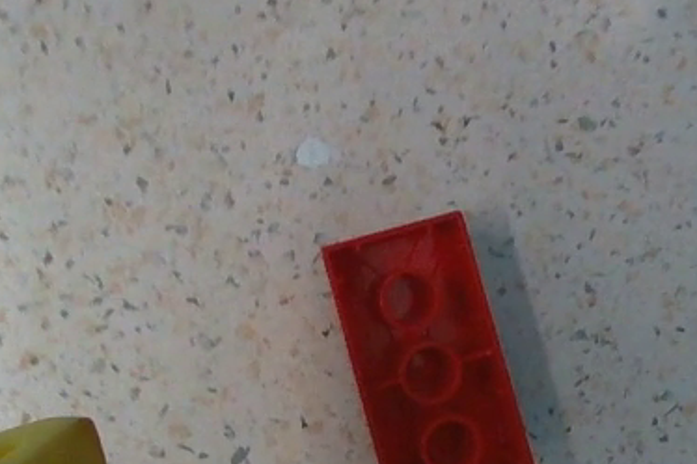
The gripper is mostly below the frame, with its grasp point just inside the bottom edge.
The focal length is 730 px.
if the hand moves 3.6 inches straight ahead, does it still fall short of the red lego at [423, 343]
Return JSON.
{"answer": false}
